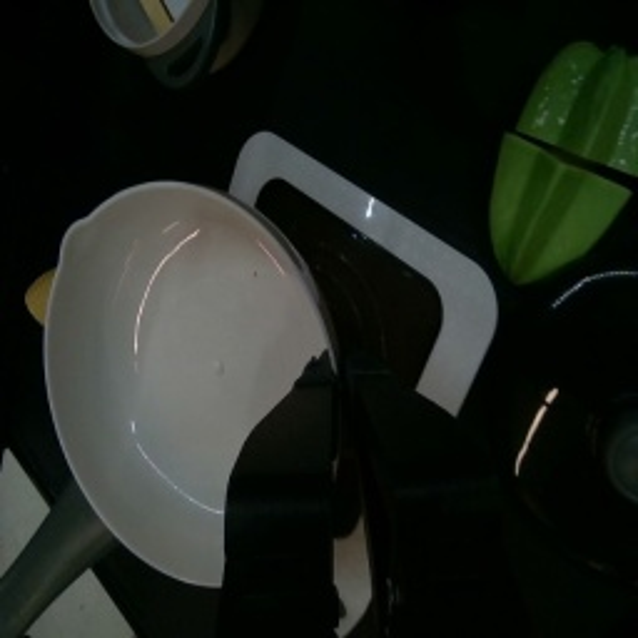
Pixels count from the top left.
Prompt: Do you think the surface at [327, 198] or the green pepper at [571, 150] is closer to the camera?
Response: green pepper at [571, 150]

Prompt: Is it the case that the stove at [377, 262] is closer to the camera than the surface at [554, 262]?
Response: no

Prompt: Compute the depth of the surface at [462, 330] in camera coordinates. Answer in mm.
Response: 171

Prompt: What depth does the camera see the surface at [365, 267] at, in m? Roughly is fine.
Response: 0.19

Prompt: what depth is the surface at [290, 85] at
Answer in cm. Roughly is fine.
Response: 24

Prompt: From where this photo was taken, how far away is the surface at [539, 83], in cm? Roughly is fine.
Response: 16

